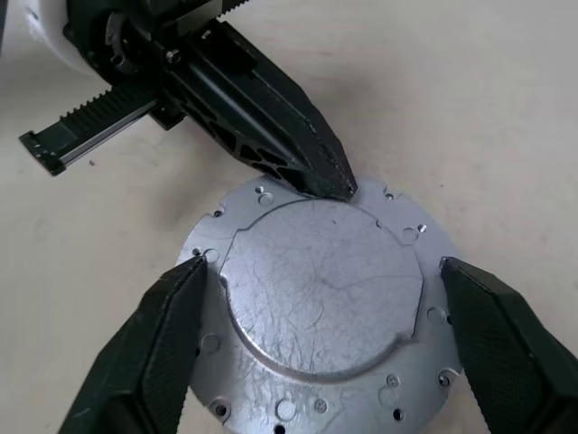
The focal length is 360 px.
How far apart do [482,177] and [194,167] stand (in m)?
0.14

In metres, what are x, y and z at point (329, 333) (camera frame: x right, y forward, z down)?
(0.012, 0.090, 0.030)

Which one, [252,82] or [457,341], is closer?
[457,341]

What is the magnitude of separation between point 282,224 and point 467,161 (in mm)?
110

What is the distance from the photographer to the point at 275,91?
11.4 centimetres

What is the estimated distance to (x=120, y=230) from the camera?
0.15 metres

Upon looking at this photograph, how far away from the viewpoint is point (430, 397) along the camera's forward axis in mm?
84

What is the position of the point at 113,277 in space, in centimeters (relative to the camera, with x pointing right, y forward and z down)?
(-7.0, 14.3, 2.5)

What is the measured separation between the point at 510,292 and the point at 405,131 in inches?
4.60

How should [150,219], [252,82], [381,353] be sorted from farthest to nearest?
[150,219] → [252,82] → [381,353]

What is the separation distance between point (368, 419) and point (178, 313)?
5.0 centimetres

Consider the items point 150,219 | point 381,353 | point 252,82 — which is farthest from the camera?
point 150,219

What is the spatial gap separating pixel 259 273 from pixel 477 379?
0.192 ft

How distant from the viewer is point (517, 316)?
71mm

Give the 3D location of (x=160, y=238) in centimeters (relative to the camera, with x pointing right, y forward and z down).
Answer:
(-5.3, 15.2, 1.0)

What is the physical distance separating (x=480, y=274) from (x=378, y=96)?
0.13m

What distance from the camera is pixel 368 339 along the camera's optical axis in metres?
0.09

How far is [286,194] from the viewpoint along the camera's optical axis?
0.391 feet

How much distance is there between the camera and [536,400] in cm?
6.1

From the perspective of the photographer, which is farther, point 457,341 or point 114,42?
point 114,42

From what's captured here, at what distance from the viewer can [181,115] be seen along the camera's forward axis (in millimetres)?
145

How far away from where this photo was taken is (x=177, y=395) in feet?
0.24
